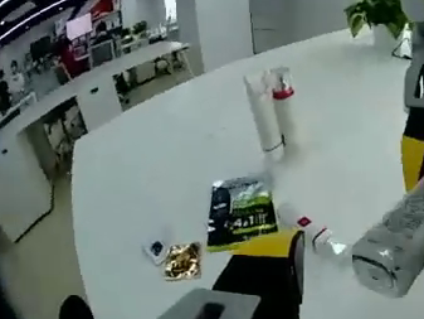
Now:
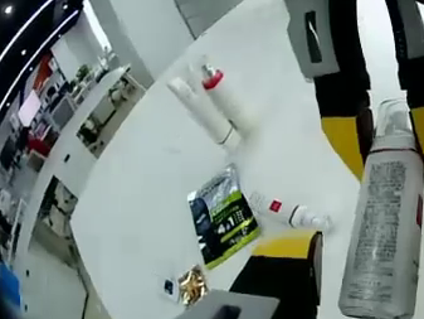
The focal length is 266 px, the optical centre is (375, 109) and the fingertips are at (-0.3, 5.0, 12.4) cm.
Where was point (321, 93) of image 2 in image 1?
[411, 118]
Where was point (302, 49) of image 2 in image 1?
[411, 86]
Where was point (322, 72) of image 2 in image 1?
[419, 105]
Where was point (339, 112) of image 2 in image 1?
[418, 136]
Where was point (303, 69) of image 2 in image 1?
[406, 99]
